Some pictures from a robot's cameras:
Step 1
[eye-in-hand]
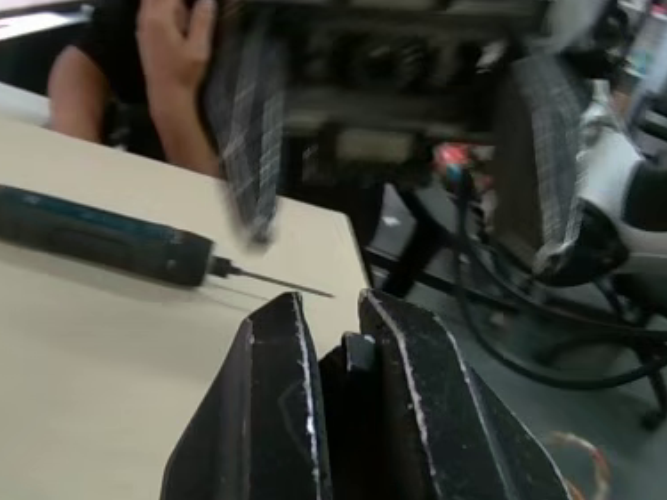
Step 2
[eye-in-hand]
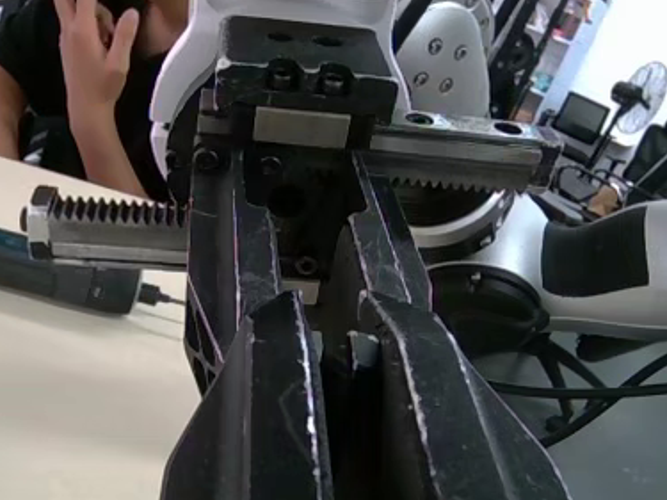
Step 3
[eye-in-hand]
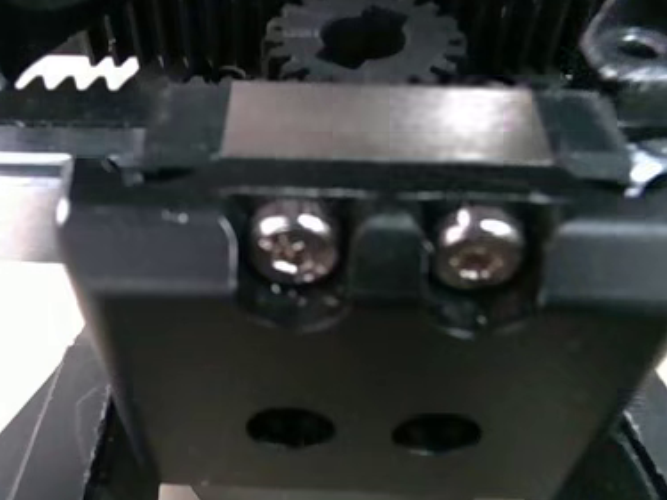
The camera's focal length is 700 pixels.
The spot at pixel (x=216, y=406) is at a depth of 5.1 cm.
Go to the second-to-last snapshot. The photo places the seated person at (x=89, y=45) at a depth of 78.2 cm.
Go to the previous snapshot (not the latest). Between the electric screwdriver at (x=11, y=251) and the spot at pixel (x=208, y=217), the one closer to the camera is the spot at pixel (x=208, y=217).
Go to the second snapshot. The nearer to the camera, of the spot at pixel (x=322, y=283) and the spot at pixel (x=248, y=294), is the spot at pixel (x=248, y=294).
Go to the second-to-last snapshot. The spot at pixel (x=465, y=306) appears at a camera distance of 29.7 cm.
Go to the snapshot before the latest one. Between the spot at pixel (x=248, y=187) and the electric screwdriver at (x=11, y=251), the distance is 36.1 cm.
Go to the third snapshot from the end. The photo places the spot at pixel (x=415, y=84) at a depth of 17.1 cm.
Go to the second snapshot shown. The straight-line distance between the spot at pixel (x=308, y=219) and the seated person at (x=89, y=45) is 73.4 cm.
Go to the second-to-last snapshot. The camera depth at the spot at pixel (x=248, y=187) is 13.4 cm.
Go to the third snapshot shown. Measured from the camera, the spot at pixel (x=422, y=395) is 5.1 cm away.
